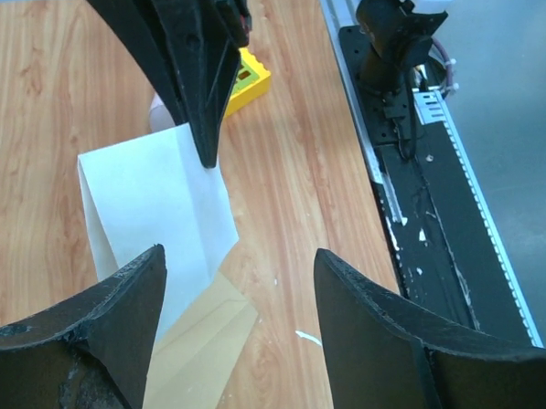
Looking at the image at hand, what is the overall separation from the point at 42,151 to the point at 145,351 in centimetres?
46.7

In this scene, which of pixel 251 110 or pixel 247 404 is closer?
pixel 247 404

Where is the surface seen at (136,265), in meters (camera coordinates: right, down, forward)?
(-0.041, 0.018, 0.115)

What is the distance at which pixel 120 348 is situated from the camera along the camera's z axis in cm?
9.0

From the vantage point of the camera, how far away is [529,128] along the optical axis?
0.56m

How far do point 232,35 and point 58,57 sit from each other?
42.4 cm

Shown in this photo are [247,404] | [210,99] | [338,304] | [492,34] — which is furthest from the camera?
[492,34]

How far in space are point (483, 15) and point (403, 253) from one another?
41.7cm

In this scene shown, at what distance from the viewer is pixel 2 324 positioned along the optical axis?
40.4 cm

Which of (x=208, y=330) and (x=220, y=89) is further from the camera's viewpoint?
(x=208, y=330)

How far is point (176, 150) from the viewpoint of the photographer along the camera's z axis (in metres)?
0.22

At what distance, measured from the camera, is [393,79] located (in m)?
0.52

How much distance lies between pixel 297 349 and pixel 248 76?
0.34 m

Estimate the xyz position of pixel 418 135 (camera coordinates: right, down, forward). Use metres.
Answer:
(0.189, -0.090, 0.534)

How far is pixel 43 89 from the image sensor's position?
0.52 m

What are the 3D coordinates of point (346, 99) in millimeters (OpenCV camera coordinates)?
(99, -145, 554)

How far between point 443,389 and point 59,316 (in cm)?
7.2

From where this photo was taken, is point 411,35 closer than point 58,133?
Yes

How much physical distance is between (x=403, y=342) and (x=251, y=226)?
403 mm

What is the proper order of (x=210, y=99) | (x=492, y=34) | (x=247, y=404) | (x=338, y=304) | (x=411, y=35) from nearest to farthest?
1. (x=338, y=304)
2. (x=210, y=99)
3. (x=247, y=404)
4. (x=411, y=35)
5. (x=492, y=34)

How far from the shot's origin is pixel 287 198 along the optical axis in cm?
48.9

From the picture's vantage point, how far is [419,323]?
3.27 inches

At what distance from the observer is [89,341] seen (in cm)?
7.0
